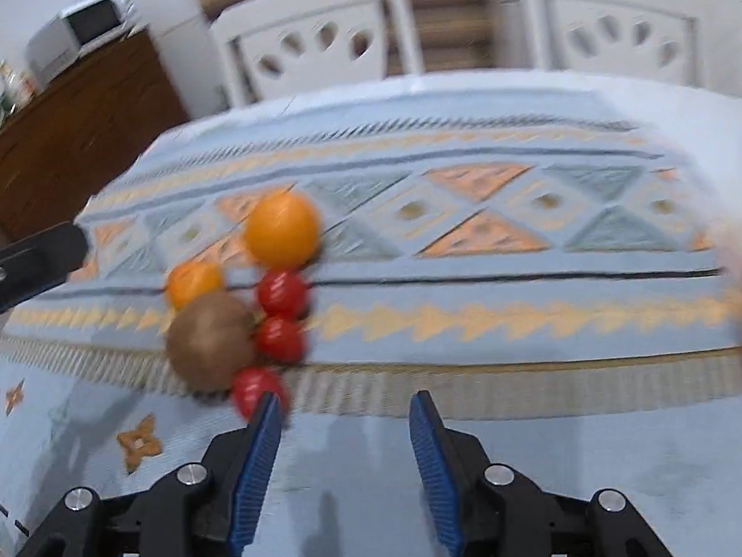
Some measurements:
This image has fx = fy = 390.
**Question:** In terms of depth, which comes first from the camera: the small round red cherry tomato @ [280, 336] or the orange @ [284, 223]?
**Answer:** The small round red cherry tomato

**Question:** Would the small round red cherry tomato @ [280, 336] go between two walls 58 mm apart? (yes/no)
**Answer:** Yes

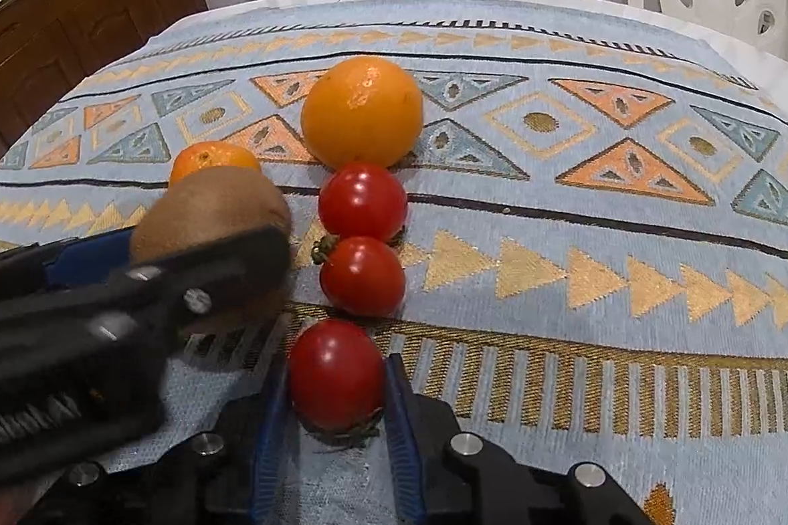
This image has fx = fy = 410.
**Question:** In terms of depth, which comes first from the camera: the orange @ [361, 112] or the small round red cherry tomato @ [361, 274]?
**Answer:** The small round red cherry tomato

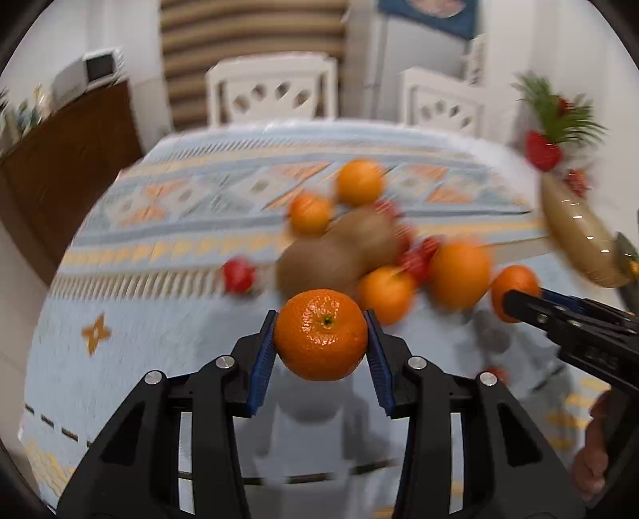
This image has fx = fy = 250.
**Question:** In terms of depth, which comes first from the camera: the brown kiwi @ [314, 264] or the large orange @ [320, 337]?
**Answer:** The large orange

